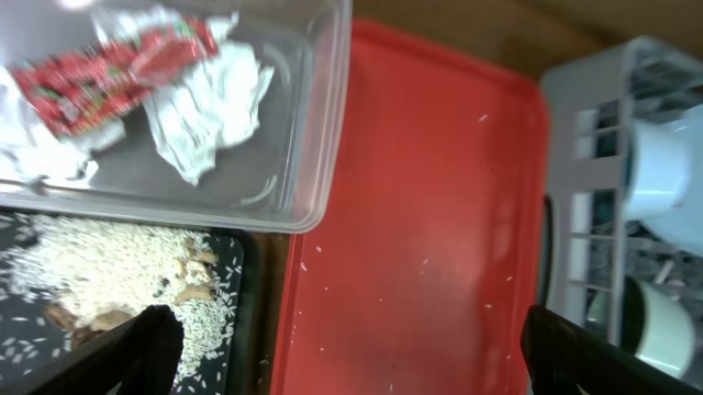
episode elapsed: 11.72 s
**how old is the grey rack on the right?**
Can't tell from the photo.

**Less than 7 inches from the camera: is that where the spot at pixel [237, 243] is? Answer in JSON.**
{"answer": false}

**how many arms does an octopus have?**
An octopus has eight arms.

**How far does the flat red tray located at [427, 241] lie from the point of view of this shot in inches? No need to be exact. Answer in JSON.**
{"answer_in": 15}

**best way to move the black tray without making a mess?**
Keep it level and move slowly so the grains don't spill.

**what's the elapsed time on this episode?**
11.72 s

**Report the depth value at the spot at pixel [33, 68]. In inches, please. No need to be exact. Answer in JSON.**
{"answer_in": 10}

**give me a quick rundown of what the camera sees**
A top-down view of a clear bin with crumpled white tissues and a shiny red wrapper, a speckled black tray with pale grains and brown bits, an empty-looking red tray, and a grey rack holding dishes, with dark gripper fingers at the bottom.

